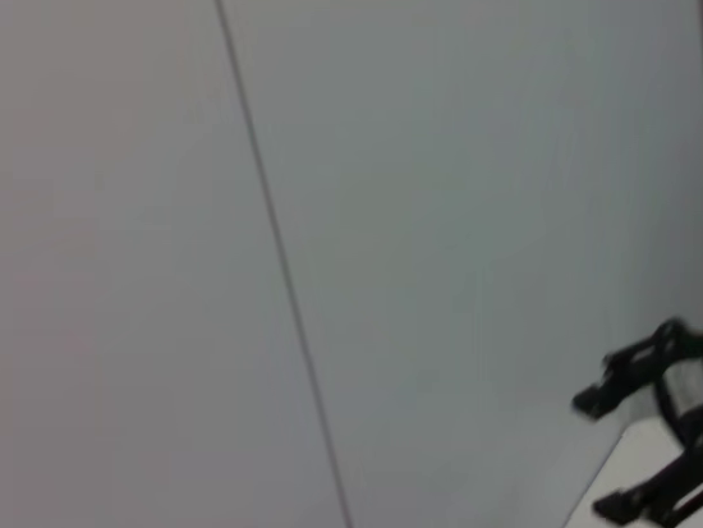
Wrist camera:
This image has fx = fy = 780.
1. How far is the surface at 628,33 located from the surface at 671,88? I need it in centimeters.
About 13.6 cm apart.
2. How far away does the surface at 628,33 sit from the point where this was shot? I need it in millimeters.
The camera is 753 mm from the surface at 628,33.
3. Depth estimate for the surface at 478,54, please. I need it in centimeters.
Roughly 53.0 cm from the viewpoint.
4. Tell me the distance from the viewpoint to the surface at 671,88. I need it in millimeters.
857 mm, roughly.
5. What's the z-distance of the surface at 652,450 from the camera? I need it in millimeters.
About 716 mm.
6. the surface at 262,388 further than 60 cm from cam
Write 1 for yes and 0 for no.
0
